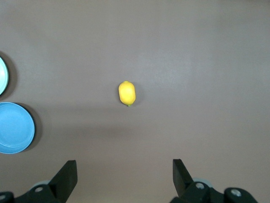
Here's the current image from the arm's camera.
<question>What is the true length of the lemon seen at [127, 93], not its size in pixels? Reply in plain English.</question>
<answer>Approximately 9.2 centimeters.</answer>
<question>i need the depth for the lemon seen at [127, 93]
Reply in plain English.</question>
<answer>About 56.1 centimeters from the camera.</answer>
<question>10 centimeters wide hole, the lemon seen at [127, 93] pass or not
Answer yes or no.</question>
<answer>yes</answer>
